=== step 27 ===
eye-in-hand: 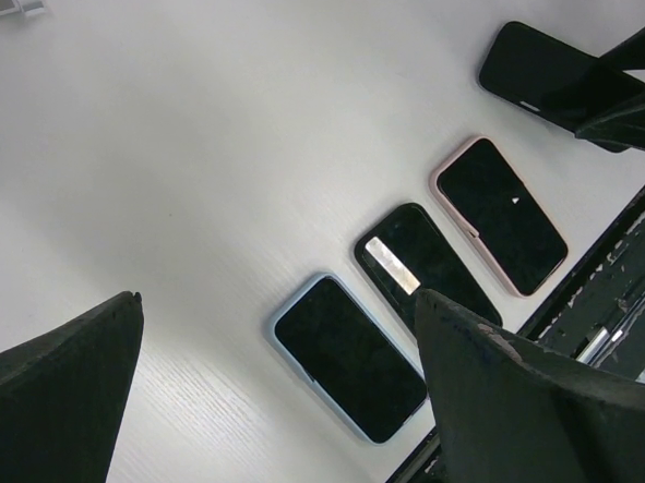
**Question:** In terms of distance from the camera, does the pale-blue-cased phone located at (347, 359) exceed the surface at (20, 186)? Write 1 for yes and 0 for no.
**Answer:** 1

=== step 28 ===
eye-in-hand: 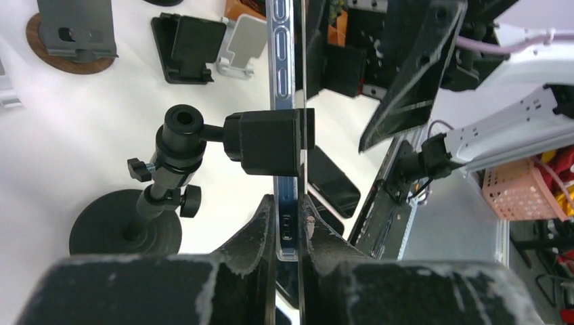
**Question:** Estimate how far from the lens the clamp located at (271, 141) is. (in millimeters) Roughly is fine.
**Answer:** 121 mm.

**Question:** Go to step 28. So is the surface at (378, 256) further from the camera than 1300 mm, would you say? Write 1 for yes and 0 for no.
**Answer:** 0

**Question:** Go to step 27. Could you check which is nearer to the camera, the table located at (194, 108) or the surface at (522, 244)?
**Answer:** The table located at (194, 108).

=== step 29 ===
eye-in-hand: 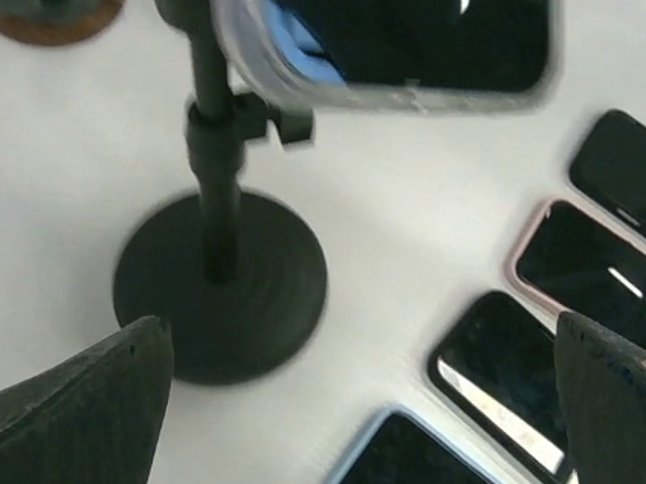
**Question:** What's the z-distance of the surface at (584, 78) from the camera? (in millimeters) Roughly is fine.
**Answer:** 491 mm.

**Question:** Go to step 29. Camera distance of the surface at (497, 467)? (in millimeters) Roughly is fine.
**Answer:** 380 mm.

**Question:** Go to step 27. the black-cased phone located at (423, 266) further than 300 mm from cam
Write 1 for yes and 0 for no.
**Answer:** 1

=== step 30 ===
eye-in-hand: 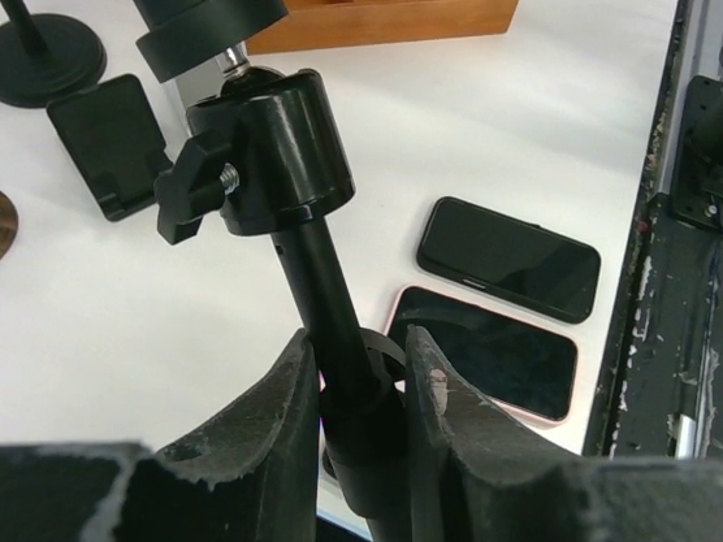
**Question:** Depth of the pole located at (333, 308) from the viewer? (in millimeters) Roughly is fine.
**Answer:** 121 mm.

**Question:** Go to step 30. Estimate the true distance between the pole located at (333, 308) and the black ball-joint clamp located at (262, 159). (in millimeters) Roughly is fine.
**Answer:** 35 mm.

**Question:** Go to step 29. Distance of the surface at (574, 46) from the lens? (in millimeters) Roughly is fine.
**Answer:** 500 mm.

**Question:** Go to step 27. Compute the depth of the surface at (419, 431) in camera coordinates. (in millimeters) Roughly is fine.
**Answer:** 431 mm.

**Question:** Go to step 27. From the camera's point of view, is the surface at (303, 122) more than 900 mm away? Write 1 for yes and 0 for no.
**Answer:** 0

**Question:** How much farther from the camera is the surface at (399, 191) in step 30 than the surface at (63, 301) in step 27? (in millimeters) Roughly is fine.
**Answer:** 163 mm.

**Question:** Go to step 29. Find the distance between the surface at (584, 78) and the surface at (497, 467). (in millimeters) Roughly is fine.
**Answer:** 297 mm.

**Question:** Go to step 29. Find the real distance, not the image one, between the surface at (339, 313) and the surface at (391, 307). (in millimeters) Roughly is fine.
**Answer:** 33 mm.

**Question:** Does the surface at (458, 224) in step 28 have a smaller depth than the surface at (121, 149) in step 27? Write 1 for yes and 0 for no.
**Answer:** 0

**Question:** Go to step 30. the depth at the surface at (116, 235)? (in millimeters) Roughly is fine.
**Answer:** 463 mm.

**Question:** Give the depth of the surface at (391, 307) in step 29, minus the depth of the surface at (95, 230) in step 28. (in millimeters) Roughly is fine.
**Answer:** 92 mm.

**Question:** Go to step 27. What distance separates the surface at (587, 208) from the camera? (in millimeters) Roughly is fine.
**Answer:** 490 mm.

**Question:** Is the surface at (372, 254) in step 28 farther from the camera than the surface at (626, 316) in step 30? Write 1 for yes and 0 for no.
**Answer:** 1

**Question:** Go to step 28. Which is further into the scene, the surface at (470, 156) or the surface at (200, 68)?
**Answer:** The surface at (470, 156).

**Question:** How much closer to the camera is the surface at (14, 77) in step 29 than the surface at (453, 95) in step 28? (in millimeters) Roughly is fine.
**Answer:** 439 mm.

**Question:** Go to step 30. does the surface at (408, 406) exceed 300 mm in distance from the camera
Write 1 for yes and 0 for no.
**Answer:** 0

